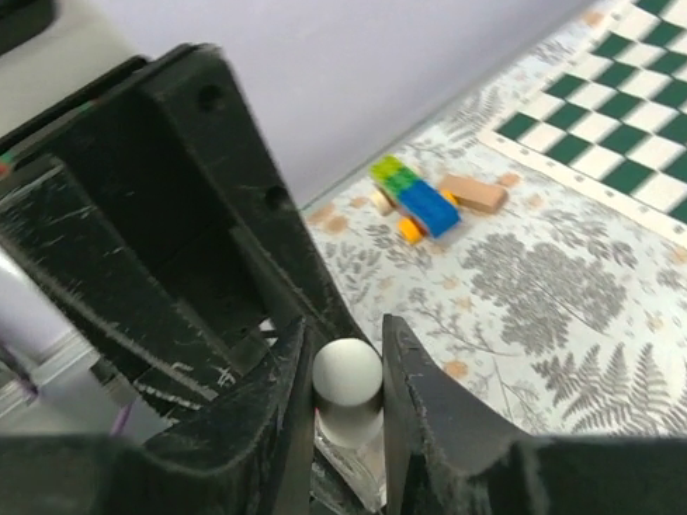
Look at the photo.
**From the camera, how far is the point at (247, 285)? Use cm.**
20.6 cm

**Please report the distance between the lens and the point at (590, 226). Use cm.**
54.2 cm

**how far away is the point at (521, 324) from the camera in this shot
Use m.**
0.511 m

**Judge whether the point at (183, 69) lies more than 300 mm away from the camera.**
no

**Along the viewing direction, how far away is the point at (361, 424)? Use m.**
0.131 m

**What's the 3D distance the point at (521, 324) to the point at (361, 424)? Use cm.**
40.7 cm

